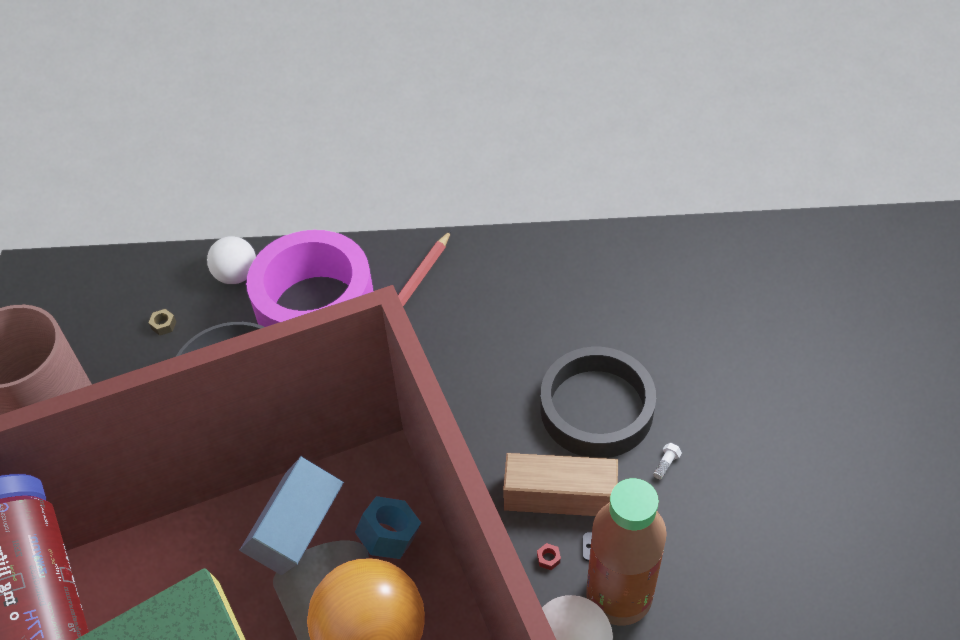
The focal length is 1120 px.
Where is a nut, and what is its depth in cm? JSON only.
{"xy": [392, 518], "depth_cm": 82.4}
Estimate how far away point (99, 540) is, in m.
0.859
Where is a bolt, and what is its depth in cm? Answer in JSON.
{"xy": [667, 459], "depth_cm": 87.6}
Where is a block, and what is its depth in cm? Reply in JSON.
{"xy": [558, 484], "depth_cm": 83.7}
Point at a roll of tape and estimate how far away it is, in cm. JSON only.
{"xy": [602, 364], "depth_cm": 93.2}
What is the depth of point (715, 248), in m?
1.017
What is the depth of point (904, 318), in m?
0.962
